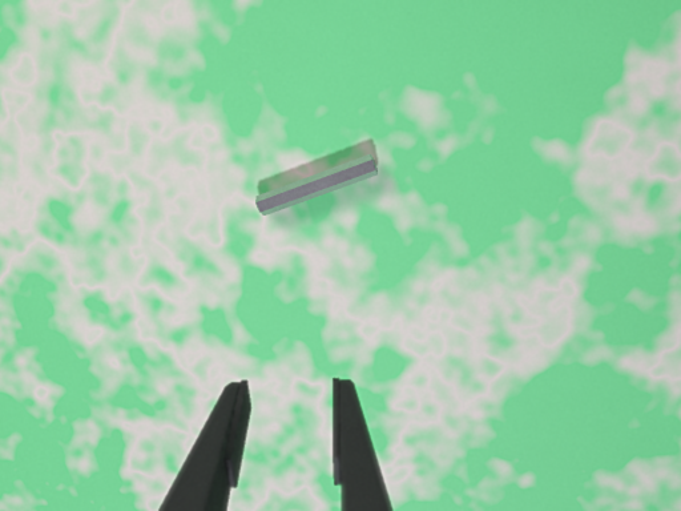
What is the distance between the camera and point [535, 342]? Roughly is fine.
19 cm.
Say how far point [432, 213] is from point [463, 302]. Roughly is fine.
4 cm.
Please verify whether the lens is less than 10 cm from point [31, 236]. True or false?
False.
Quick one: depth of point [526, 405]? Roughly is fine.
20 cm.
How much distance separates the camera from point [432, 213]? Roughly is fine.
18 cm.
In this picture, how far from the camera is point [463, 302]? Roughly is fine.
19 cm.
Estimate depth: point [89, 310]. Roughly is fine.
21 cm.
